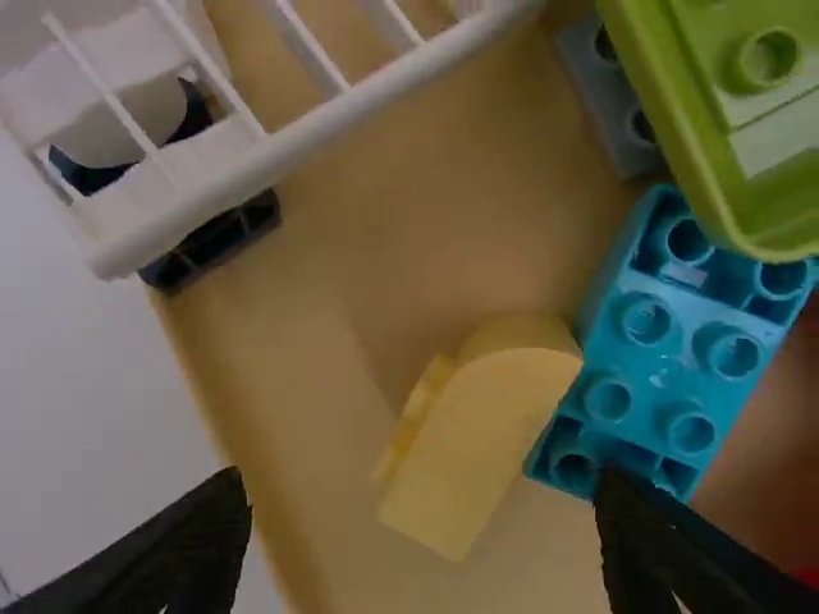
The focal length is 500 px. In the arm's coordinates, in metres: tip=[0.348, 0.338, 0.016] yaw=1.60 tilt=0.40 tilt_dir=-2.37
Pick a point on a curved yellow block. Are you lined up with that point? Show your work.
Curved yellow block: at (476, 441)
Spot straight below the gripper: (430, 478)
Gap right in the picture ≈ 0.009 m
Gap up in the picture ≈ 0.009 m
Picture right, in the arm's axes = (cos(yaw), sin(yaw)) = (cos(1.60), sin(1.60)) = (-0.029, 1.000)
Picture up, in the arm's axes = (-sin(yaw), cos(yaw)) = (-1.000, -0.029)
Move = gap right × picture right + gap up × picture up = 0.009 × (-0.029, 1.000) + 0.009 × (-1.000, -0.029) = (-0.009, 0.009) m
Goal = tip + move = (0.348, 0.338) + (-0.009, 0.009) = (0.339, 0.347) m
Length of the move = √((-0.009)² + 0.009²) = 0.013 m
Lined up (within 0.02 m)? 0.013 < 0.02, so yes
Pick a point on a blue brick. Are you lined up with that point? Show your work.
Blue brick: at (677, 347)
Spot straight below the gripper: (430, 478)
Gap right in the picture ≈ 0.046 m
Gap up in the picture ≈ 0.027 m
Picture right, in the arm's axes = (cos(yaw), sin(yaw)) = (cos(1.60), sin(1.60)) = (-0.029, 1.000)
Picture up, in the arm's axes = (-sin(yaw), cos(yaw)) = (-1.000, -0.029)
Move = gap right × picture right + gap up × picture up = 0.046 × (-0.029, 1.000) + 0.027 × (-1.000, -0.029) = (-0.028, 0.045) m
Goal = tip + move = (0.348, 0.338) + (-0.028, 0.045) = (0.320, 0.383) m
Length of the move = √((-0.028)² + 0.045²) = 0.053 m
Lined up (within 0.02 m)? 0.053 ≥ 0.02, so no
